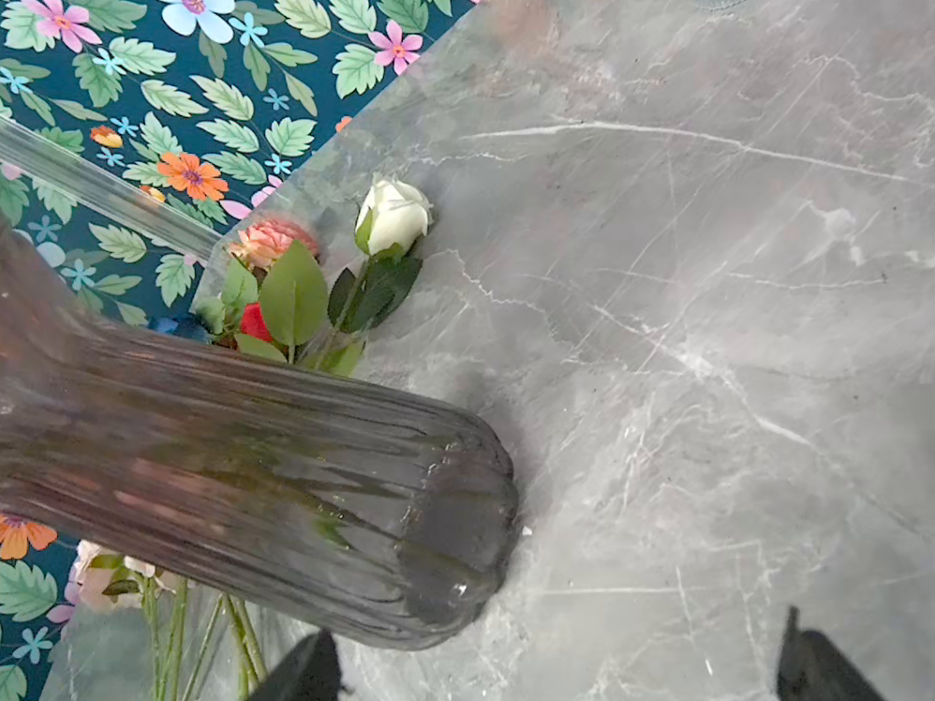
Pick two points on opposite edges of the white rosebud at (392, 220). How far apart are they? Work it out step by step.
Real size ≈ 5.0 cm
Opposite edges: (377, 253), (410, 186)
Apparent size = √((410 − 377)² + (253 − 186)²) = 75 px
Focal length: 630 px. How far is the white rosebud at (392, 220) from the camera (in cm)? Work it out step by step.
Depth = focal length × real size / apparent size = 630 × 5.0 / 75 = 42.0 cm
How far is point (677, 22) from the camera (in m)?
0.363
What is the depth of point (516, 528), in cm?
28.4
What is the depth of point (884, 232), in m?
0.225
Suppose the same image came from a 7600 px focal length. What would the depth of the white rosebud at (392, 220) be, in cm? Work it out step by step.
Depth = focal length × real size / apparent size = 7600 × 5.0 / 75 = 506.7 cm
